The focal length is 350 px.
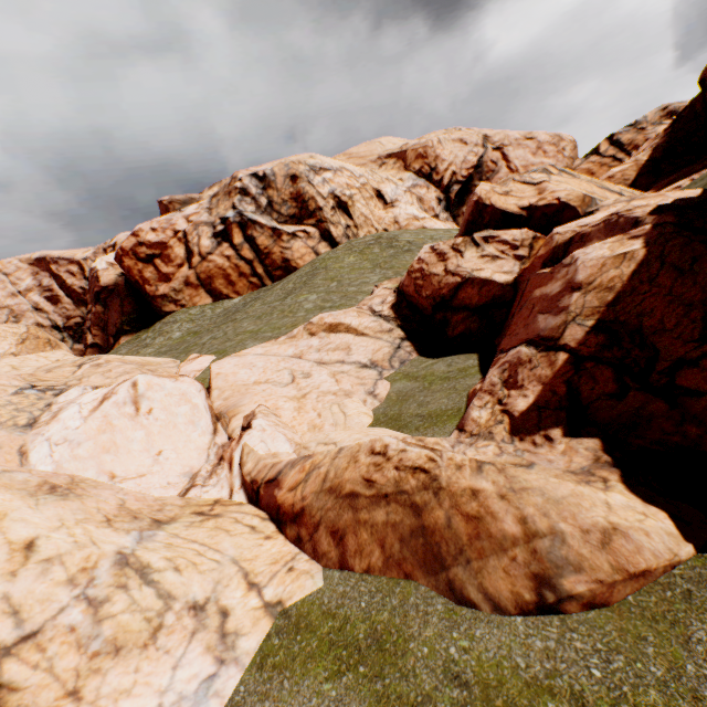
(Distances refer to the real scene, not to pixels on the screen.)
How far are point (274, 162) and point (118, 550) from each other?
49.4 m

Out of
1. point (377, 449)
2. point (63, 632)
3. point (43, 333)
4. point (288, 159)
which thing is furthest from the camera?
point (288, 159)

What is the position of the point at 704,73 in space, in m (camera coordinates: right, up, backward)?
(27.32, 21.81, -27.53)

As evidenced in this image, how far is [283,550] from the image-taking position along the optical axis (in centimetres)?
684

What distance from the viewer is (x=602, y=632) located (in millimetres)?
3836

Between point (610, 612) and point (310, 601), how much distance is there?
4227mm

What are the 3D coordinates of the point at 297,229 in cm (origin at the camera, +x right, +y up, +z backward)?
(-649, 1445, -4109)

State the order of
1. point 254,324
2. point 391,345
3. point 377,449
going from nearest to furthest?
point 377,449 → point 391,345 → point 254,324

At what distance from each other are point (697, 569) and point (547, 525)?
1.49 m

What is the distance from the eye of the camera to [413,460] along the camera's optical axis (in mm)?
6445

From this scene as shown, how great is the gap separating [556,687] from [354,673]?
2.35 metres

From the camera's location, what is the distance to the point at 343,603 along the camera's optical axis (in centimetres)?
555

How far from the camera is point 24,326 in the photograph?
32781mm

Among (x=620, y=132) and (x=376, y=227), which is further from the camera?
(x=620, y=132)

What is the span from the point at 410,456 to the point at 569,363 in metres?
4.13

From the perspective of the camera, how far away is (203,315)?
38.1 meters

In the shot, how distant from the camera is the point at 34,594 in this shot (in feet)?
15.5

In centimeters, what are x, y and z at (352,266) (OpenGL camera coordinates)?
(-5, 783, -3194)

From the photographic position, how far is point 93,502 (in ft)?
21.8

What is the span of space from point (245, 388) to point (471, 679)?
1052 centimetres

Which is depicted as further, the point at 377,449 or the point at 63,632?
the point at 377,449

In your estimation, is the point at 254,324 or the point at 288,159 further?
the point at 288,159

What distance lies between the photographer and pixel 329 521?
21.7 ft
